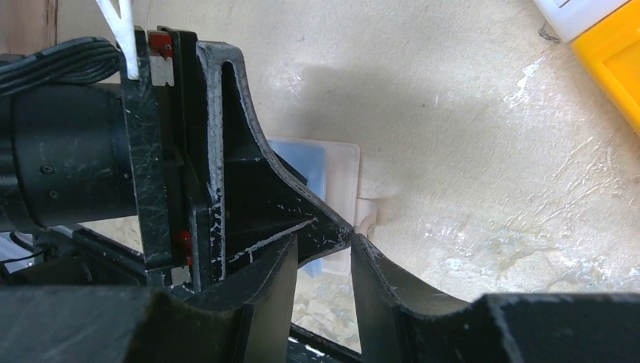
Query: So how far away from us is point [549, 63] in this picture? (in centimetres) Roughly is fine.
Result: Around 19 cm
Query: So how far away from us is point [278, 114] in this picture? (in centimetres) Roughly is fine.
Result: Around 26 cm
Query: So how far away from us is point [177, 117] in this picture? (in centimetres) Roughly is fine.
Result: Around 12 cm
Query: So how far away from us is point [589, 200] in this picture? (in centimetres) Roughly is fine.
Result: Around 19 cm
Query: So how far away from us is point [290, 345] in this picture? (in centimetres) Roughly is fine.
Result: Around 30 cm
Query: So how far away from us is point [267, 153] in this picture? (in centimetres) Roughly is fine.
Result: Around 12 cm
